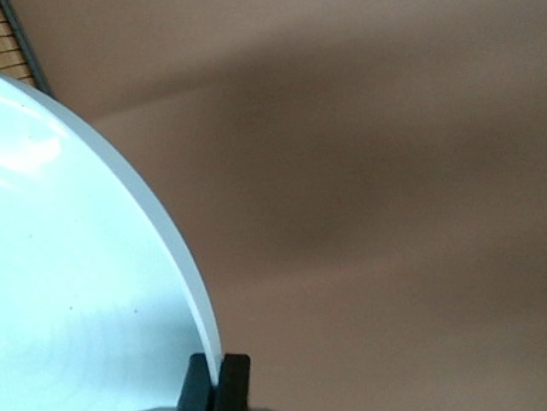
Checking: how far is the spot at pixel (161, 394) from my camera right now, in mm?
179 millimeters
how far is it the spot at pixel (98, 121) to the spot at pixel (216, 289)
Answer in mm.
197 millimeters
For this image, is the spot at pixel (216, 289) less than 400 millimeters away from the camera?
nope
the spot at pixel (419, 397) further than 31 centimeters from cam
yep
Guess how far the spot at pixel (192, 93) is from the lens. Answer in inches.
18.6 inches
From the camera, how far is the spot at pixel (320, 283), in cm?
51.9 centimeters
